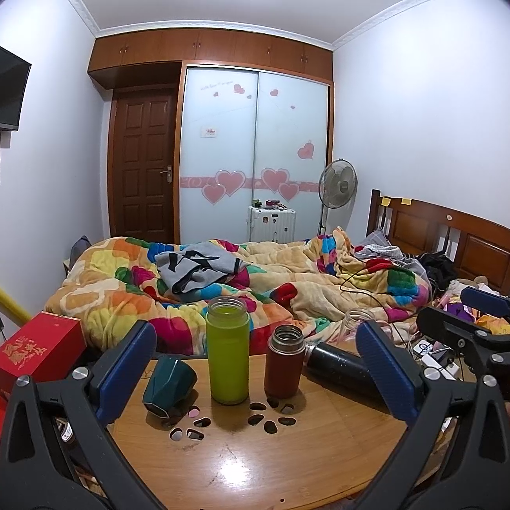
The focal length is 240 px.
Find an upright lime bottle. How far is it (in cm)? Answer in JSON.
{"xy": [226, 348], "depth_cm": 30.5}
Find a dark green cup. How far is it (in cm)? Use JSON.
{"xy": [168, 386], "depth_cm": 29.5}
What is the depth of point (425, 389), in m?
0.065
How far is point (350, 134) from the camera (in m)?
1.946
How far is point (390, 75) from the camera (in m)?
1.275
